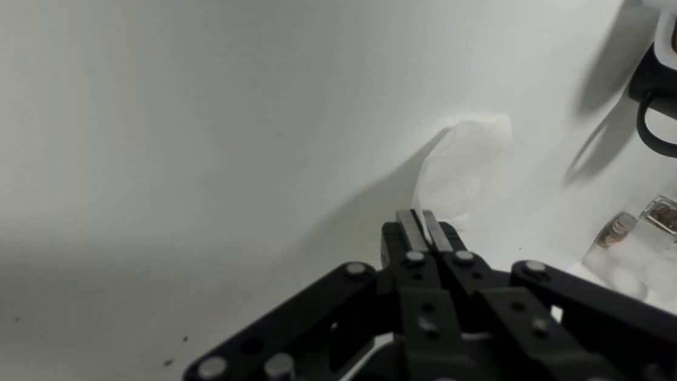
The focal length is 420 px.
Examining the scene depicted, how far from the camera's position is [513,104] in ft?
0.916

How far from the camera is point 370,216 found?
0.259 metres

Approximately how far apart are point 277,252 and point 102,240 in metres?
0.090

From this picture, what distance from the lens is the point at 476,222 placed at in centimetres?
36.2

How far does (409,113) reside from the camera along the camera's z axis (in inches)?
8.68

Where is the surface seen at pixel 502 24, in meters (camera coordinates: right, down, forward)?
(0.088, -0.089, 0.222)

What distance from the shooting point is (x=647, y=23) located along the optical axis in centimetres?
32.6

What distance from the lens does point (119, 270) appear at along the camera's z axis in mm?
171

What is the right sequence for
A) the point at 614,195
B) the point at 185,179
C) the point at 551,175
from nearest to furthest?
the point at 185,179, the point at 551,175, the point at 614,195

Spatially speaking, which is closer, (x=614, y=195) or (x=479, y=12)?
(x=479, y=12)

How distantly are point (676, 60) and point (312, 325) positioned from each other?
31.3cm

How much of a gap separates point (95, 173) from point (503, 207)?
1.105 feet

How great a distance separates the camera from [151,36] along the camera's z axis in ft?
0.413

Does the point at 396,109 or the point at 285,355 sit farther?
the point at 396,109

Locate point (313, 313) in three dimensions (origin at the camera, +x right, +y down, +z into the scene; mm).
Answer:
(-6, 30, 100)

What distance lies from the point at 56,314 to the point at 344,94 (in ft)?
0.494

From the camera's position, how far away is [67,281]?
16.0cm

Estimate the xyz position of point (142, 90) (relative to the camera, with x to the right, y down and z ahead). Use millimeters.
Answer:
(-63, -33, 134)

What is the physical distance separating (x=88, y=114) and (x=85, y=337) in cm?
10.9

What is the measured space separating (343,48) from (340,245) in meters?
0.128

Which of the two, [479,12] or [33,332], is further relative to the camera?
[479,12]

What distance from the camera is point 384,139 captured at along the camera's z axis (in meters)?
0.221

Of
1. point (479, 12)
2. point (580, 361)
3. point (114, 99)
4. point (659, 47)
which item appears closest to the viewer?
point (580, 361)
